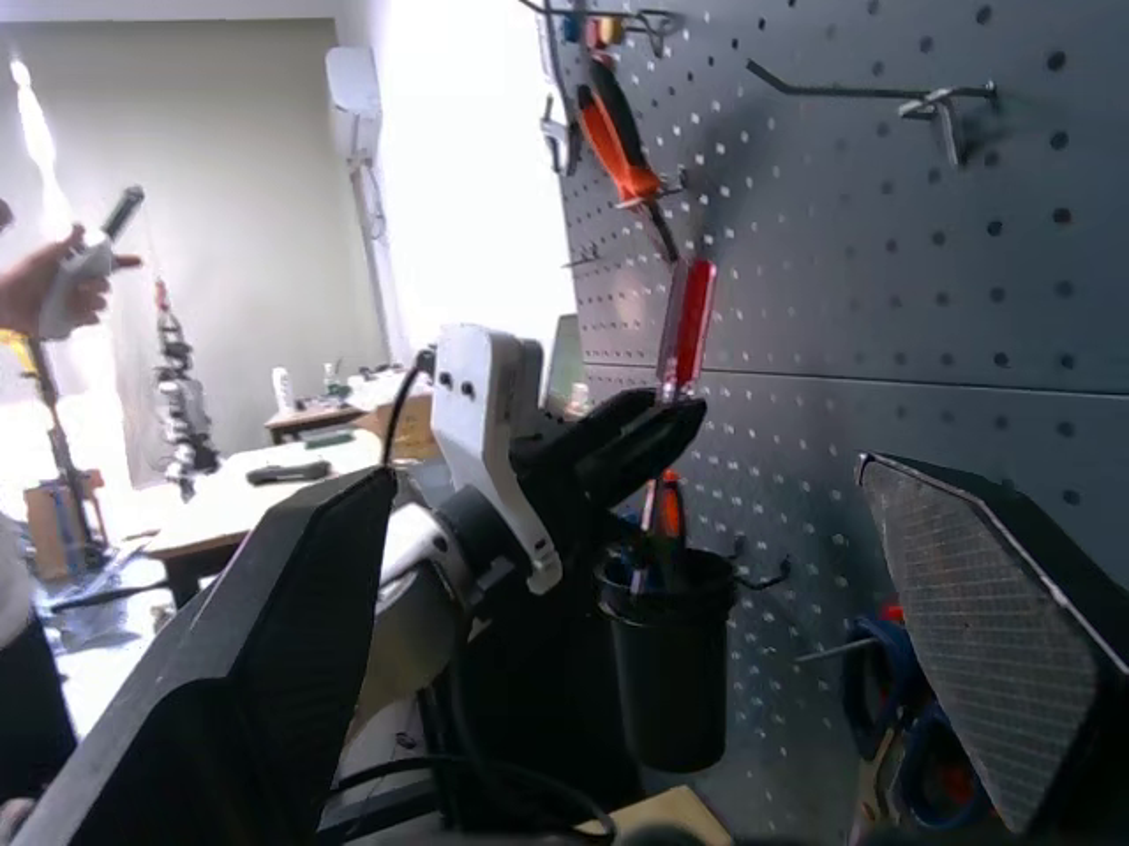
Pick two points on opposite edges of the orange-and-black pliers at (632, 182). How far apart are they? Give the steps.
True size ≈ 12.1 cm
Edge pixels: (589, 77), (665, 260)
Size in pixels = √((665 - 589)² + (260 - 77)²) = 198 px
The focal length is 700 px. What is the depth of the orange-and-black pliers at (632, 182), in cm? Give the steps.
Depth = focal length · true size / size in pixels = 700 · 12.1 / 198 = 42.8 cm
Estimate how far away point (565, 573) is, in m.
0.283
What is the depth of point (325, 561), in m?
0.079
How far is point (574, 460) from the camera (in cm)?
28.7
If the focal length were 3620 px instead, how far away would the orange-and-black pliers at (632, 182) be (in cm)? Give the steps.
Depth = focal length · true size / size in pixels = 3620 · 12.1 / 198 = 221.2 cm
